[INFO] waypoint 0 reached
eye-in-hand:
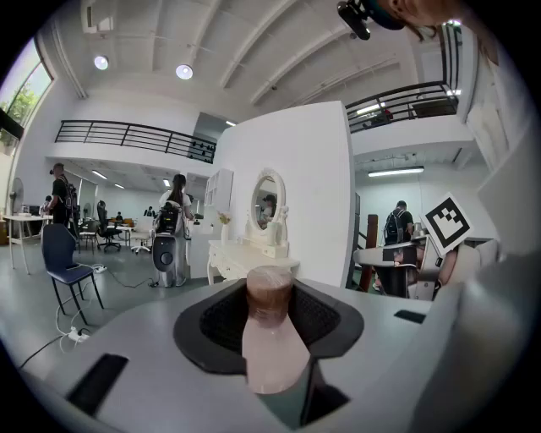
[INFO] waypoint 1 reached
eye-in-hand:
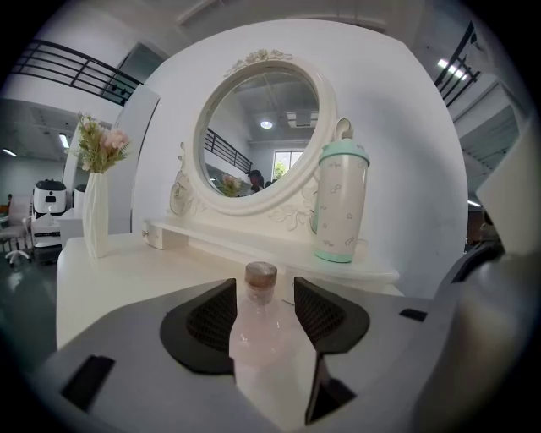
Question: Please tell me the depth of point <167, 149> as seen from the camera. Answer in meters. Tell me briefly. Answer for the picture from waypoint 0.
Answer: About 2.99 metres.

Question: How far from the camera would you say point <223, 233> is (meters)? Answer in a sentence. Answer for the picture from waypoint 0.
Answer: Point <223, 233> sits about 1.28 metres away.

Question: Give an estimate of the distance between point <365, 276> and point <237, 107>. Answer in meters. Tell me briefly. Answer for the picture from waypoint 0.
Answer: Just about 6.30 metres.

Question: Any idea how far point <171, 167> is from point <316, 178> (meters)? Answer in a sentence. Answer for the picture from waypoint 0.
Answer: That's roughly 3.99 metres.

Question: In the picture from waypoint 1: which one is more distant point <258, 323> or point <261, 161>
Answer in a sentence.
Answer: That would be point <261, 161>.

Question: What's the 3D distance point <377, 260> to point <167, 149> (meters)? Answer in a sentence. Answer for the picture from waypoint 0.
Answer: It comes to 4.76 metres.

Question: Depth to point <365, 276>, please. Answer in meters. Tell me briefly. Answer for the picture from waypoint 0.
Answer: Estimated at 1.72 metres.

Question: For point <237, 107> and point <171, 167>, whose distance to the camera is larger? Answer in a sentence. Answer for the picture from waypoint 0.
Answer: The more distant is point <237, 107>.

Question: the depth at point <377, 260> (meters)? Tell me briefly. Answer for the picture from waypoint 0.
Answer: Close to 0.16 metres.

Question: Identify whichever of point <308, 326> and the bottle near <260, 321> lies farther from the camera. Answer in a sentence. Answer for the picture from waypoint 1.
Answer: My answer is the bottle near <260, 321>.

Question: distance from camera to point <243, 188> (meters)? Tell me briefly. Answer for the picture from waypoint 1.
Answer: Estimated at 0.37 metres.

